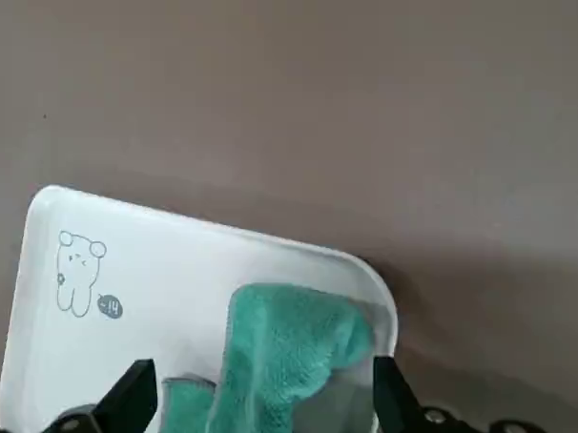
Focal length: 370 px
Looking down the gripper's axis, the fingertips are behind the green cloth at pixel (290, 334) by 1.2 cm.
